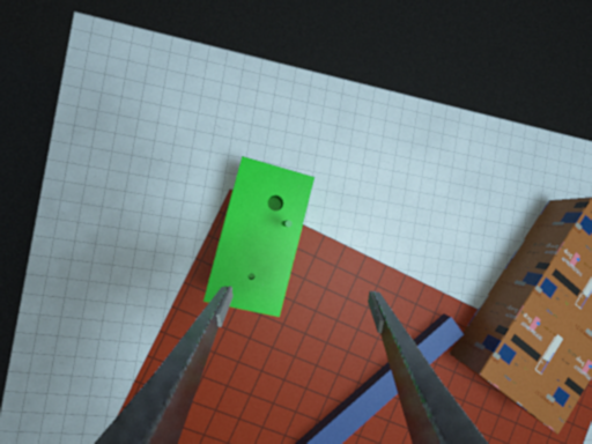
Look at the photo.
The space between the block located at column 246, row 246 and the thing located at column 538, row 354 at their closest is 21.1 cm.
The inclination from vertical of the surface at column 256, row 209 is 90°.
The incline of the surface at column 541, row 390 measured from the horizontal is 0°.
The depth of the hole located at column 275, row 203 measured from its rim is 2.8 cm.
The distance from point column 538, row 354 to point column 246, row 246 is 32.0 cm.
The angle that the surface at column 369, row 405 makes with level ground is 0°.
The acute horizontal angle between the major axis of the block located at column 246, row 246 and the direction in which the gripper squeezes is 77°.
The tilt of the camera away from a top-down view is 9°.
